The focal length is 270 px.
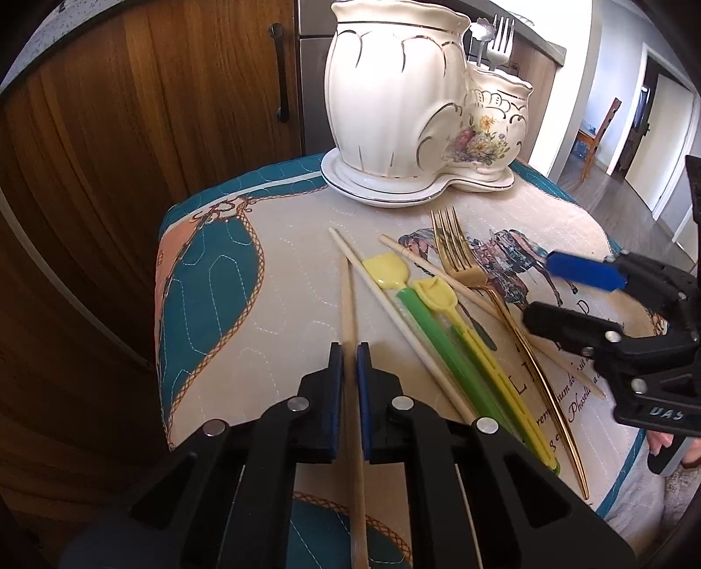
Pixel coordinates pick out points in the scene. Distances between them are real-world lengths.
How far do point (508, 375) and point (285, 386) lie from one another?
115 millimetres

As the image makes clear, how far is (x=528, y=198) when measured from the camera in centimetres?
22.3

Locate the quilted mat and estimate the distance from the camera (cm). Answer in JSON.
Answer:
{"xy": [285, 306], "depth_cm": 14.4}

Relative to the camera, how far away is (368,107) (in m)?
0.125

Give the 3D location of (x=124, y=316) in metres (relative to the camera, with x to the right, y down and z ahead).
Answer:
(-0.415, 0.055, 0.375)

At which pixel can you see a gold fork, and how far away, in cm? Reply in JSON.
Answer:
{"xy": [455, 249], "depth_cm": 17.4}

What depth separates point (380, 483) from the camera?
0.300 feet

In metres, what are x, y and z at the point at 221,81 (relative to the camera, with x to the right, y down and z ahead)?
(-0.158, -0.257, 0.237)

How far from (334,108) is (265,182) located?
96mm

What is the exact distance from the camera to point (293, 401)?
8.0cm

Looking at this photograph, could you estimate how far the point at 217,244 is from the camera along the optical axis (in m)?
0.167

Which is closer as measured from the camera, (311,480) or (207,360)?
(311,480)

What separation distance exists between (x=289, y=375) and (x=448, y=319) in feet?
0.288

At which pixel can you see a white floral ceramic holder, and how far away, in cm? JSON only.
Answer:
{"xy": [394, 101], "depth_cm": 11.7}

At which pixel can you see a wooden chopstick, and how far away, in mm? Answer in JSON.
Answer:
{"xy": [349, 298], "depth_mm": 148}

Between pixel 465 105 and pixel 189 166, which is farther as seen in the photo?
pixel 189 166

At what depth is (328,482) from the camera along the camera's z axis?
9.1 cm

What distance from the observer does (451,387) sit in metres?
0.115

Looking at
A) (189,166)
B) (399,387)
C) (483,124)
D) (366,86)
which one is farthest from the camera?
(189,166)

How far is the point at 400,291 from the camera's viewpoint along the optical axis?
0.490 feet
